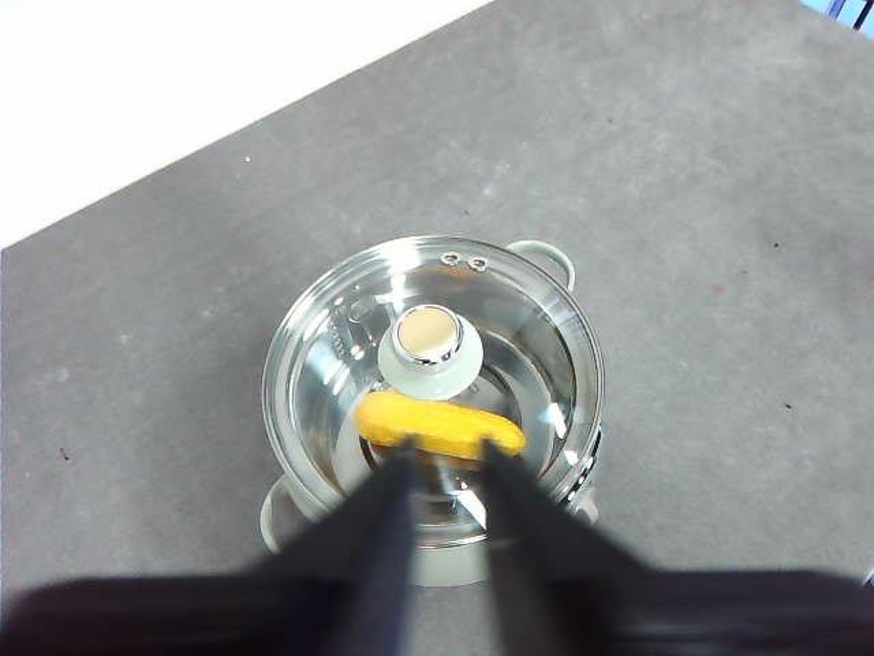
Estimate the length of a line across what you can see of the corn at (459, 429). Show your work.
Physical size: about 12.0 cm
Edge pixels: (355, 413), (525, 439)
Size in pixels = sqrt((525 - 355)^2 + (439 - 413)^2) = 172 px
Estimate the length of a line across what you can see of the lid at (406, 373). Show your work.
Physical size: about 24.1 cm
Edge pixels: (263, 384), (600, 360)
Size in pixels = sqrt((600 - 263)^2 + (384 - 360)^2) = 338 px
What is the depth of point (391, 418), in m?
0.398
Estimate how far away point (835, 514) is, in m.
0.515
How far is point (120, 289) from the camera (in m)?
0.664
